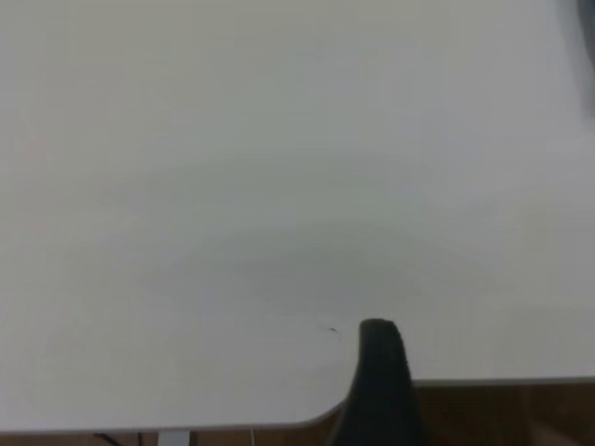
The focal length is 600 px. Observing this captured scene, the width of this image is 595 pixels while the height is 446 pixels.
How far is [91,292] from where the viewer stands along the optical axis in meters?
0.396

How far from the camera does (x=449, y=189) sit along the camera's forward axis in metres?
0.433

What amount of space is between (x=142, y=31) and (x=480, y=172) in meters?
0.297

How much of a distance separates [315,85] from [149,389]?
0.263m

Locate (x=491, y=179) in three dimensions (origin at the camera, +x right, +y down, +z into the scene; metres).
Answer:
(0.141, -0.032, 0.436)

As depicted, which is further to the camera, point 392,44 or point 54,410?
point 392,44

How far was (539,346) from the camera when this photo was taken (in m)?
0.369

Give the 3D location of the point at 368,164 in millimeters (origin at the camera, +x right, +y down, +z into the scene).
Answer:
(53, -44, 446)

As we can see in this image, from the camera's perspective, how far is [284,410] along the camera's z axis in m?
0.353

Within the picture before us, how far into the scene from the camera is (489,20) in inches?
19.36

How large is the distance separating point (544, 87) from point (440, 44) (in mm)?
88

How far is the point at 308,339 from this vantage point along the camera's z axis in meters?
0.377

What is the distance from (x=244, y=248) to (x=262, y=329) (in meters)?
0.061

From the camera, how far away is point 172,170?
44.6 cm

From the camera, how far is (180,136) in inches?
18.11
